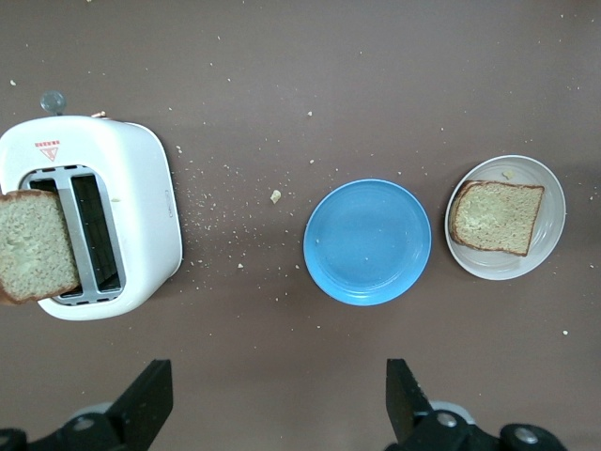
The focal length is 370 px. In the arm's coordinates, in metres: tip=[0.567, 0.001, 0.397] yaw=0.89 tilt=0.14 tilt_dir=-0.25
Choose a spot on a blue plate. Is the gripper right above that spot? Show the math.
Blue plate: pixel (368, 235)
Going straight down, the gripper lands at: (280, 213)
Gap right in the picture ≈ 0.136 m
Gap up in the picture ≈ -0.039 m
Picture right, in the arm's axes = (cos(yaw), sin(yaw)) = (cos(0.89), sin(0.89)) = (0.629, 0.777)
Picture up, in the arm's axes = (-sin(yaw), cos(yaw)) = (-0.777, 0.629)
Move = gap right × picture right + gap up × picture up = 0.136 × (0.629, 0.777) + (-0.039) × (-0.777, 0.629) = (0.116, 0.081) m
Goal = tip + move = (0.567, 0.001) + (0.116, 0.081) = (0.683, 0.082) m
Length of the move = √(0.116² + 0.081²) = 0.141 m
Lined up (within 0.02 m)? 0.141 ≥ 0.02, so no
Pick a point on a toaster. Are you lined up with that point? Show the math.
Toaster: pixel (105, 166)
Going straight down, the gripper lands at: (280, 213)
Gap right in the picture ≈ -0.178 m
Gap up in the picture ≈ 0.083 m
Picture right, in the arm's axes = (cos(yaw), sin(yaw)) = (cos(0.89), sin(0.89)) = (0.629, 0.777)
Picture up, in the arm's axes = (-sin(yaw), cos(yaw)) = (-0.777, 0.629)
Move = gap right × picture right + gap up × picture up = -0.178 × (0.629, 0.777) + 0.083 × (-0.777, 0.629) = (-0.176, -0.086) m
Goal = tip + move = (0.567, 0.001) + (-0.176, -0.086) = (0.391, -0.085) m
Length of the move = √((-0.176)² + (-0.086)²) = 0.196 m
Lined up (within 0.02 m)? 0.196 ≥ 0.02, so no
